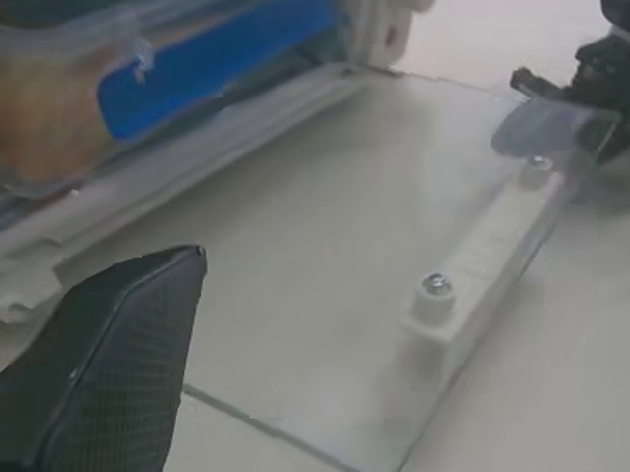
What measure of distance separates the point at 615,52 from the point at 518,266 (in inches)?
6.25

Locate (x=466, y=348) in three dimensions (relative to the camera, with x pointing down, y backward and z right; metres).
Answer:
(0.044, -0.250, 0.059)

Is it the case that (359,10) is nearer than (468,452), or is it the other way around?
(468,452)

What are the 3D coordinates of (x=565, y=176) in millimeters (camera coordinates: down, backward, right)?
(-31, -332, 130)

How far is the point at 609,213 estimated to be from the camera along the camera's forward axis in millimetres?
333

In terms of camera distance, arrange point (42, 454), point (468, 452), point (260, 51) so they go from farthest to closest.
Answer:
point (260, 51), point (468, 452), point (42, 454)

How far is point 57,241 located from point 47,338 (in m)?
0.17

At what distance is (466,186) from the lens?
33.8cm

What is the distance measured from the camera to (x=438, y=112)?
1.294 feet

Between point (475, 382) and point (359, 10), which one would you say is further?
point (359, 10)

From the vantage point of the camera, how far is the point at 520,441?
224mm

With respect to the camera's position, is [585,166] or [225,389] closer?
[225,389]

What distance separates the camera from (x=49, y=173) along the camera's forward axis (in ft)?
0.80

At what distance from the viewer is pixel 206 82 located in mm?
289

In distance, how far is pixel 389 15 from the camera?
1.234 feet

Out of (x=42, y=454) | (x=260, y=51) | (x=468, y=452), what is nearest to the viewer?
(x=42, y=454)

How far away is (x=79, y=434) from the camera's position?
66 mm

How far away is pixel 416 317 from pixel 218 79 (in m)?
0.14

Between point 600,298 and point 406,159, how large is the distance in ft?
0.41

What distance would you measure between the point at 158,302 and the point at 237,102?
24.8cm

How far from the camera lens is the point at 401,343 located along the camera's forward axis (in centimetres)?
25.0

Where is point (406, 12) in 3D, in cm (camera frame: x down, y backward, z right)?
(-13.1, -38.3, 5.4)

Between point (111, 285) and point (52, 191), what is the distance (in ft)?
0.59
